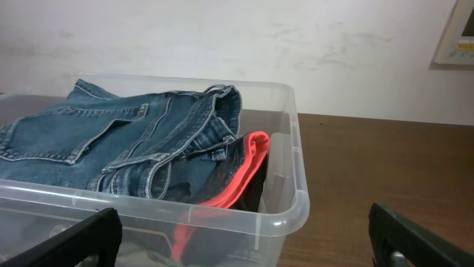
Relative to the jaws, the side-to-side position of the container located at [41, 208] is 5.3 inches left.
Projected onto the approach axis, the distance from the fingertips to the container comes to 2.2 inches.
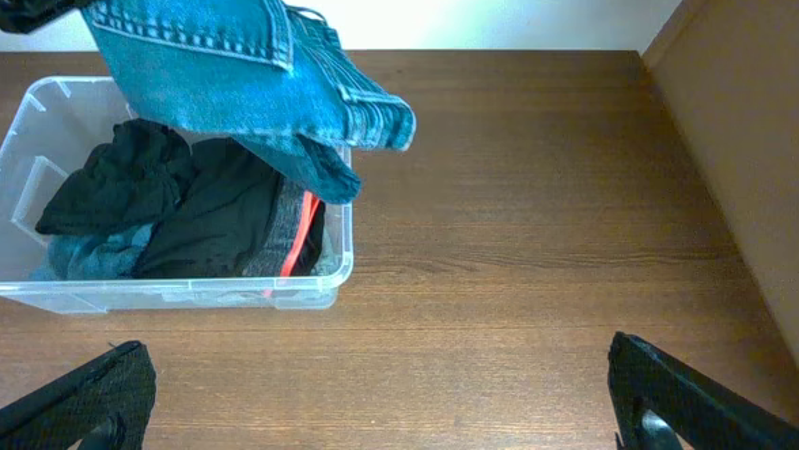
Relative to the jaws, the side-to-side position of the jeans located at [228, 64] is 3.2 inches left.
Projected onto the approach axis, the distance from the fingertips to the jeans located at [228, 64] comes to 7.8 inches.
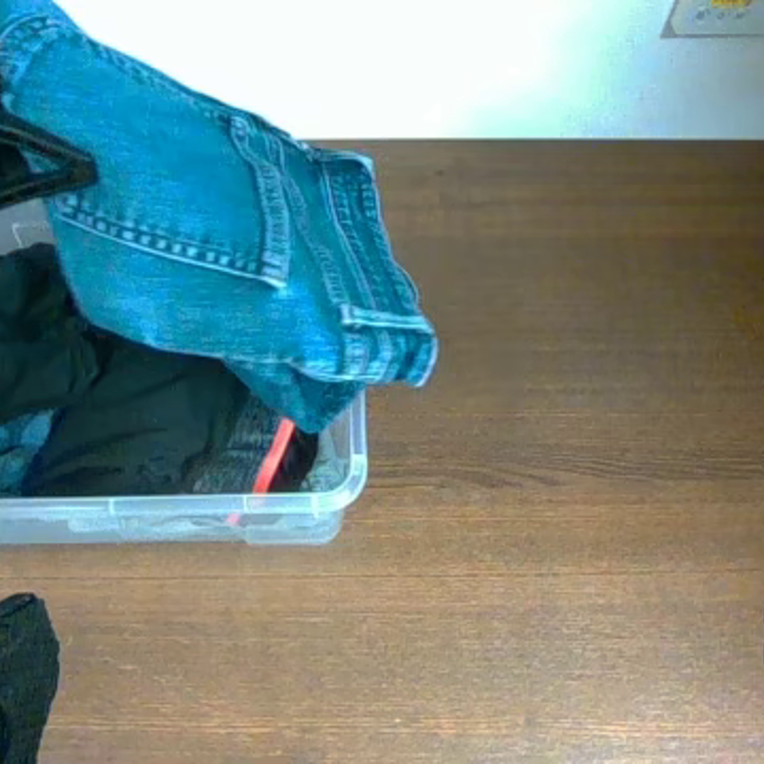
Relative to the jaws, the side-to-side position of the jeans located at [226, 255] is 3.2 inches left.
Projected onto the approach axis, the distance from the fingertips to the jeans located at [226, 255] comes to 10.7 inches.
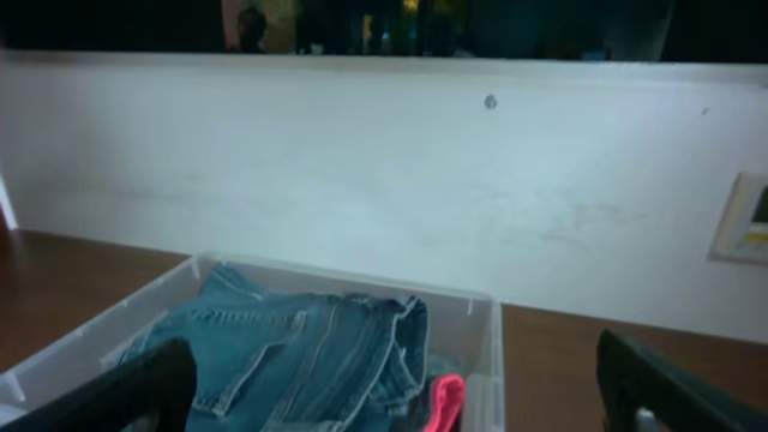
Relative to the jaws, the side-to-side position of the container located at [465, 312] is 3.7 inches right.
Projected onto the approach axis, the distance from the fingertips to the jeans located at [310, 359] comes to 8.2 inches.
